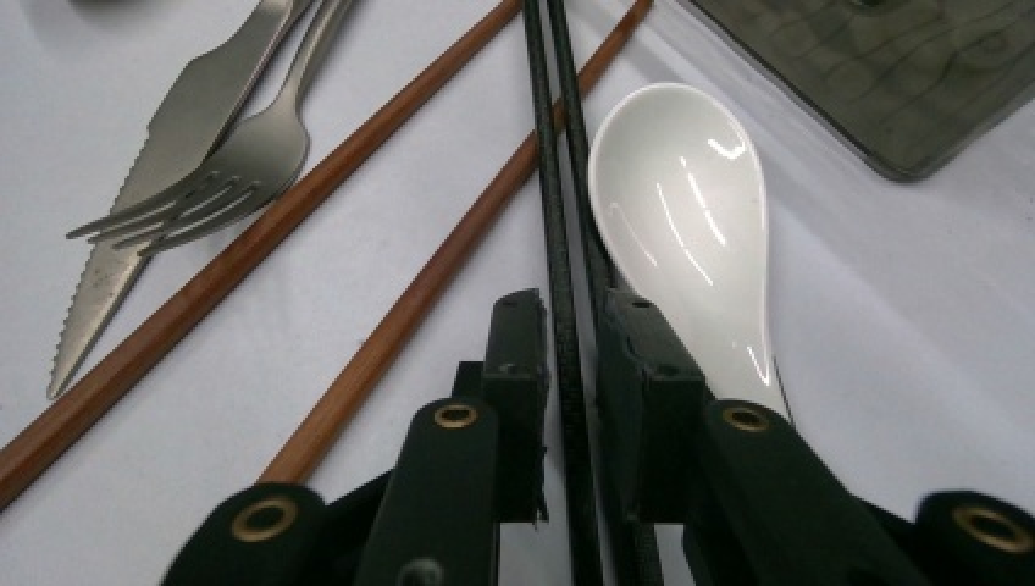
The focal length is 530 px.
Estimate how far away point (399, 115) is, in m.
0.144
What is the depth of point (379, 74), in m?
0.153
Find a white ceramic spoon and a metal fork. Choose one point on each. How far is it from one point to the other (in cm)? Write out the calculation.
White ceramic spoon: at (684, 208), depth ≈ 12.8 cm
Metal fork: at (242, 159), depth ≈ 13.8 cm
Gap in the image plane ≈ 11.3 cm
Depth gap = 13.8 − 12.8 = 1.0 cm
Straight-line distance = √(gap in the image plane² + depth gap²) = √(11.3² + 1.0²) = 11.3 cm
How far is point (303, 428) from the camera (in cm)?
11.1
